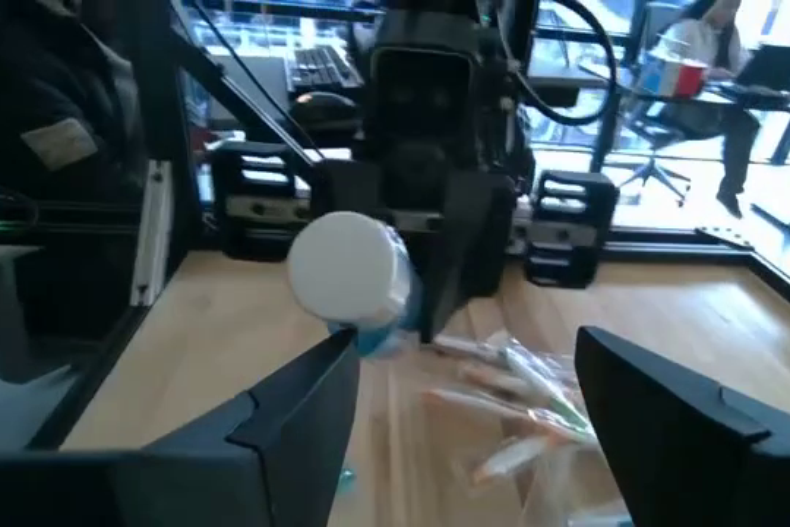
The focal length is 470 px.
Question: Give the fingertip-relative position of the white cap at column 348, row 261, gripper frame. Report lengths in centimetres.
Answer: left: 2.7 centimetres, then up: 2.1 centimetres, then back: 0.4 centimetres

